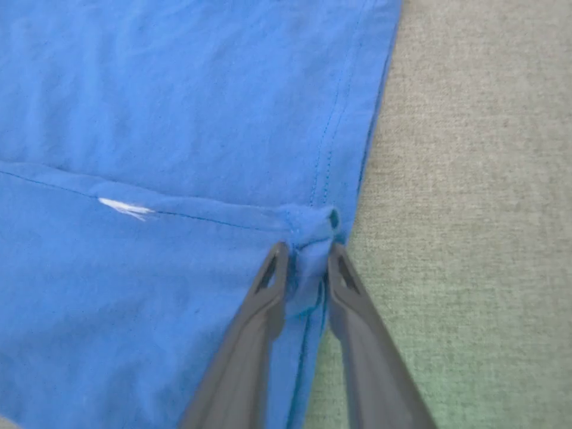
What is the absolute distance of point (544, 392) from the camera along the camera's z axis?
0.088 meters

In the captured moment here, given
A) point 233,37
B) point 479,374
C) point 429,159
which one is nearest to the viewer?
point 479,374

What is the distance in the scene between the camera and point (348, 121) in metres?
0.118

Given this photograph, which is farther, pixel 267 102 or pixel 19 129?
pixel 19 129

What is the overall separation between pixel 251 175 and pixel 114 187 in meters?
0.057

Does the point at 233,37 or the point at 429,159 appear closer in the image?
the point at 429,159

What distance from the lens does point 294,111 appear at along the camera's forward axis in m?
0.125

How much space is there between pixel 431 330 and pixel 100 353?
0.393 ft

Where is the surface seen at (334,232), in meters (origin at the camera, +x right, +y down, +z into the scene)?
(0.017, 0.006, 0.102)

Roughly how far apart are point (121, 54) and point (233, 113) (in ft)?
0.271

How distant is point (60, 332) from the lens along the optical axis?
115mm

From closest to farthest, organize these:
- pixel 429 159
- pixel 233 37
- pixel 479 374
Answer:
1. pixel 479 374
2. pixel 429 159
3. pixel 233 37

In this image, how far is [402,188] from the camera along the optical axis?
0.115m

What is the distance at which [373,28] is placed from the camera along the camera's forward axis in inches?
5.29

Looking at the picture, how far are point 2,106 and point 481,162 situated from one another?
241mm

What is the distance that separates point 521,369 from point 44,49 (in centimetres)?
28.0

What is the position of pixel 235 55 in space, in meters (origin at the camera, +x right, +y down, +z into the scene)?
(-0.024, -0.077, 0.142)

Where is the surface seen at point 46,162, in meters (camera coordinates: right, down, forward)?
(-0.112, -0.024, 0.142)

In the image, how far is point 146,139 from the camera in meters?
0.135

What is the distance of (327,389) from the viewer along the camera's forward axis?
102 millimetres

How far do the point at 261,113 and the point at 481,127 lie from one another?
0.093 m

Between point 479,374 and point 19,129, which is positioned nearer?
point 479,374

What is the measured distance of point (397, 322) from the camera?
10.3cm
